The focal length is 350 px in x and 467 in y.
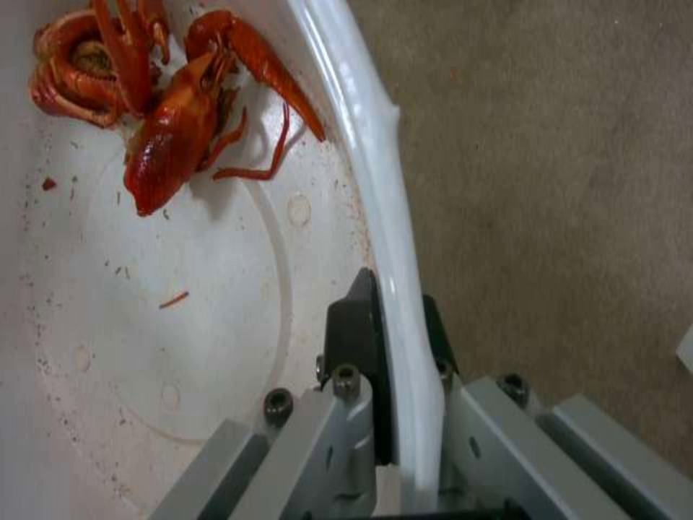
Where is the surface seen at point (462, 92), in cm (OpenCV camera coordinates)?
(21.2, -23.4, 65.3)

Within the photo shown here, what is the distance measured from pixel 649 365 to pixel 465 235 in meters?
0.358

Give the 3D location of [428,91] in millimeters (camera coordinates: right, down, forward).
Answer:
(153, -242, 670)

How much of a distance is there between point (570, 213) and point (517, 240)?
3.61 inches

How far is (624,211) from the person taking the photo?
60.0 centimetres

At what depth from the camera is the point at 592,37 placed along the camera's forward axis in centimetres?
57.6

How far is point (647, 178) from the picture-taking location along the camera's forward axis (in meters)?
0.582

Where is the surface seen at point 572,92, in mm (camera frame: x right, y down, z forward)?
(380, -216, 598)

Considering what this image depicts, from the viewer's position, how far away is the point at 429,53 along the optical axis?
657mm

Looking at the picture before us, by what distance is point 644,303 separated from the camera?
2.008 ft

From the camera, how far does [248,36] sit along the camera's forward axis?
15.7 centimetres

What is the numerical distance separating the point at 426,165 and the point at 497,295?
9.27 inches

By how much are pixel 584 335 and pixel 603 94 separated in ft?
1.045

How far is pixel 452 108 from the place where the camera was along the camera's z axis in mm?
663

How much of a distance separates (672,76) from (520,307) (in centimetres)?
35.7

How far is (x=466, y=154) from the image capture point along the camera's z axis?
671 millimetres

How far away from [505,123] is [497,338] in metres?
0.312

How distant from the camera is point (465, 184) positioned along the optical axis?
68.0 cm
